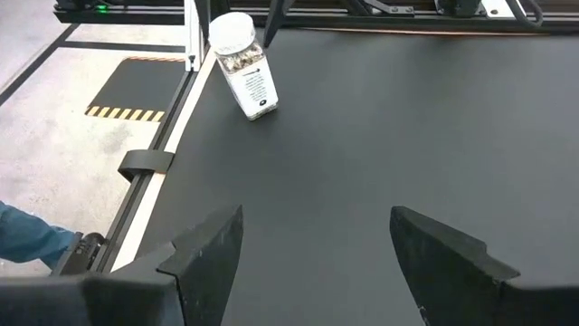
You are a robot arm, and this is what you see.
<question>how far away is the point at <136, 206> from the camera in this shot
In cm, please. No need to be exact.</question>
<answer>About 29 centimetres.</answer>
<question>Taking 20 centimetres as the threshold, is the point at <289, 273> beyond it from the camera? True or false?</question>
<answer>True.</answer>
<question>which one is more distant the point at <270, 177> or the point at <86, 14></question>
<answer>The point at <86, 14>.</answer>
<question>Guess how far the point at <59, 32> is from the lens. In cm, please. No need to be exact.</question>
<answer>About 200 centimetres.</answer>
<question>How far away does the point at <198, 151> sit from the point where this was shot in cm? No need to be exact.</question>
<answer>About 33 centimetres.</answer>
